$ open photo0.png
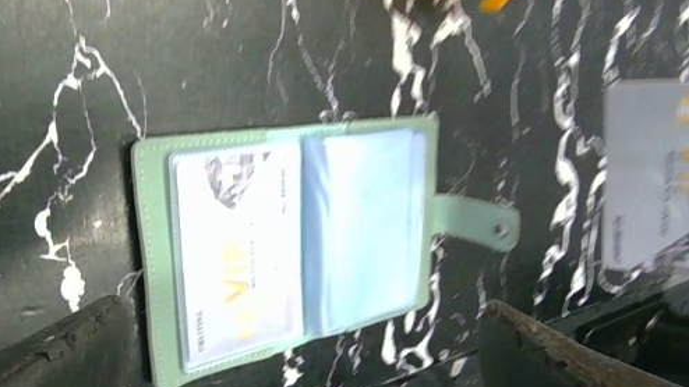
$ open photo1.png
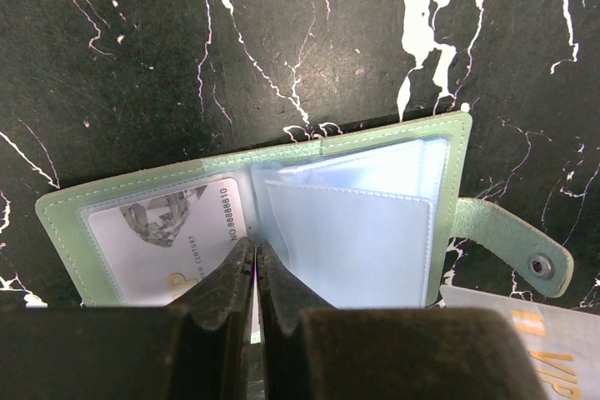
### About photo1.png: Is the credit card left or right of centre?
left

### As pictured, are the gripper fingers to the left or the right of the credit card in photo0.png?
right

